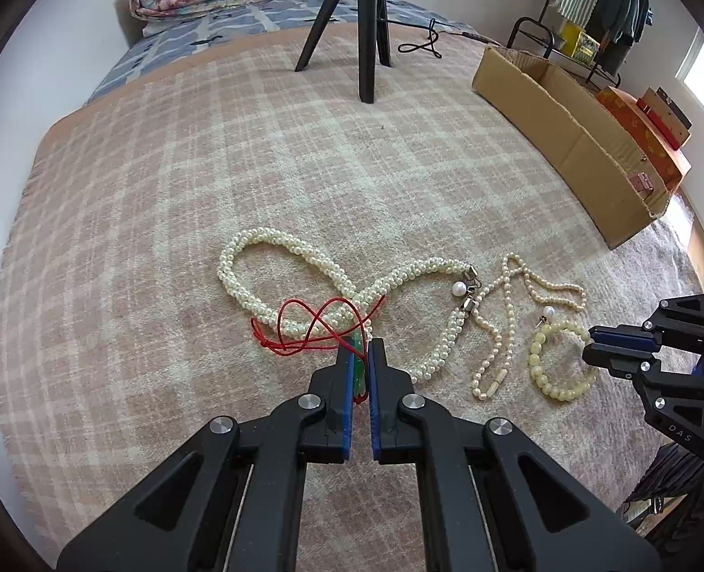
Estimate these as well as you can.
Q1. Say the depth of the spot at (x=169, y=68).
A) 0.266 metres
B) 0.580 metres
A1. A) 0.266 metres

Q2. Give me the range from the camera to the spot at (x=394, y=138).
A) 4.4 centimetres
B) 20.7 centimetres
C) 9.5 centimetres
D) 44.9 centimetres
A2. B) 20.7 centimetres

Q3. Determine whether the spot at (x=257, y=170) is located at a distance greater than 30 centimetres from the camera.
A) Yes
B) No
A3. B) No

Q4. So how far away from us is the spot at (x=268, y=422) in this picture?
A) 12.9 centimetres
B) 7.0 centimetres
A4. B) 7.0 centimetres

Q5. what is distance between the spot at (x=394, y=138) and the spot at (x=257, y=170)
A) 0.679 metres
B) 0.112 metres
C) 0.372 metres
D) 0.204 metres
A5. B) 0.112 metres

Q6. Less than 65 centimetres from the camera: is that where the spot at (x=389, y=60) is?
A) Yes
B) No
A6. A) Yes

